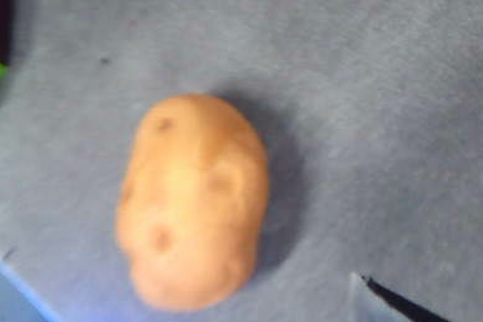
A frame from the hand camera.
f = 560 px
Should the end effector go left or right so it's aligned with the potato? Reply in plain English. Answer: The potato? right.
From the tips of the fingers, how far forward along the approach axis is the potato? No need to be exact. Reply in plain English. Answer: 0.09m along the approach axis.
